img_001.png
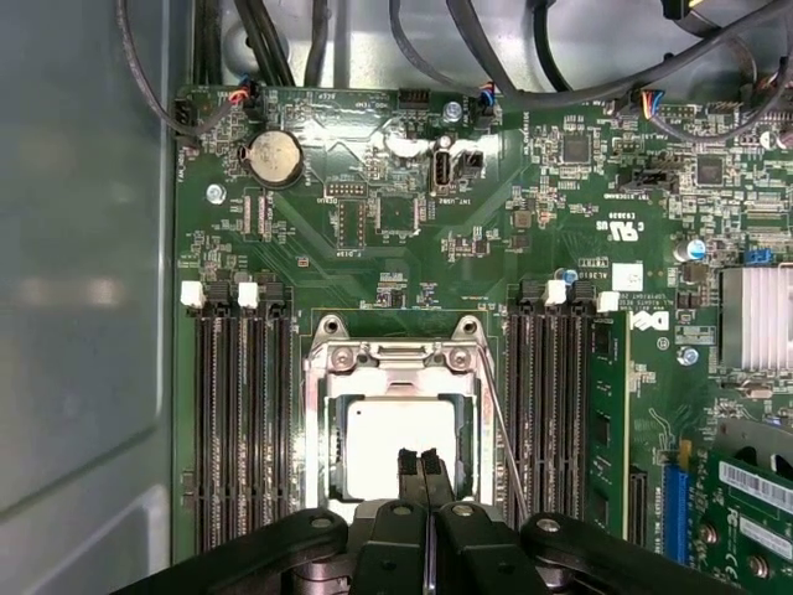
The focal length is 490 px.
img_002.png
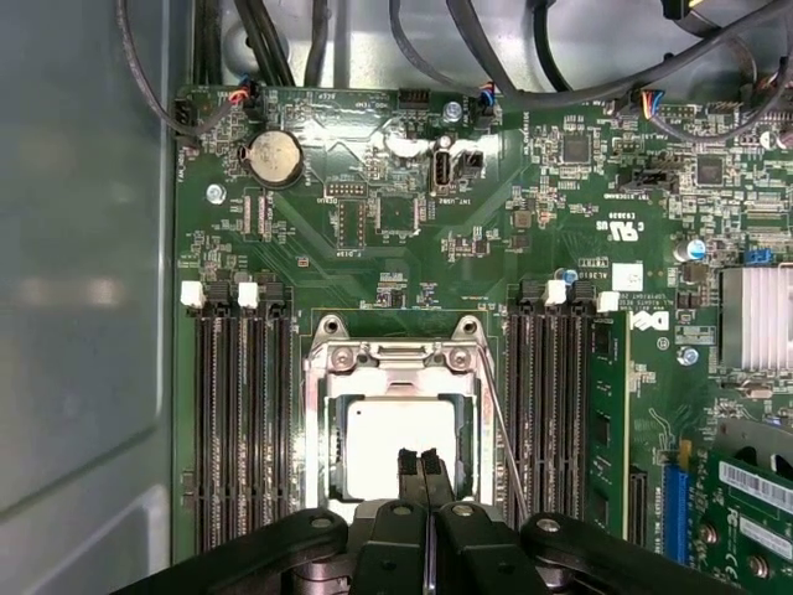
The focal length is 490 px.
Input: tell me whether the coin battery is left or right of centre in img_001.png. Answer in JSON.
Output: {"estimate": "left"}
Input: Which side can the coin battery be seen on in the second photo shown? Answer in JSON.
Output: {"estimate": "left"}
